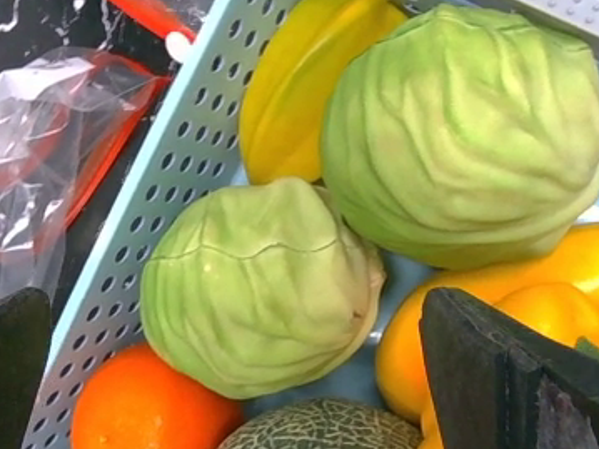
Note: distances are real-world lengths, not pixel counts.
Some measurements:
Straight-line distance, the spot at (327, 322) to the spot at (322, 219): 3.8 cm.
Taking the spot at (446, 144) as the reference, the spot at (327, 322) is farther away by 4.6 cm.
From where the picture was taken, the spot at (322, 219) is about 24.5 cm away.
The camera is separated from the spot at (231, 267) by 22.8 cm.
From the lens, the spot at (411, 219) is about 20.8 cm away.
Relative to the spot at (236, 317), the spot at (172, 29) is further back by 10.7 cm.
